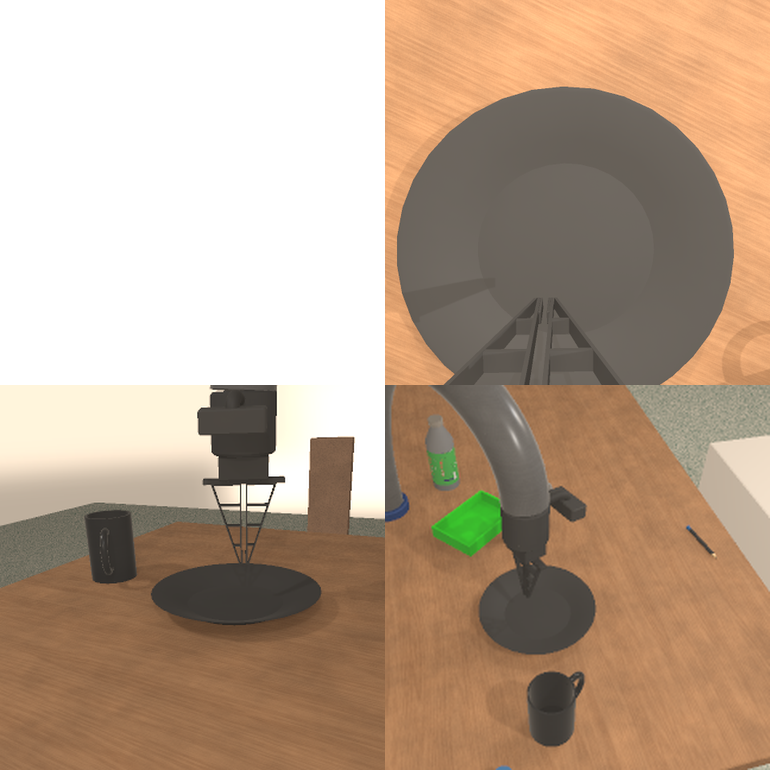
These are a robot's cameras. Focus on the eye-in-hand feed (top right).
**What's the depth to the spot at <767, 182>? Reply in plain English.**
It's roughly 0.212m from the lens.

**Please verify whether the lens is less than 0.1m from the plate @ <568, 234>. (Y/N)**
N

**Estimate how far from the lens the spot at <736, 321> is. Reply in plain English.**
The camera is 0.223m from the spot at <736, 321>.

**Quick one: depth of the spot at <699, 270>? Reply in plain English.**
The camera is 0.201m from the spot at <699, 270>.

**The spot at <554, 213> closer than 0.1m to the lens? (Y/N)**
N

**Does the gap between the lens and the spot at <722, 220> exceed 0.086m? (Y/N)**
Y

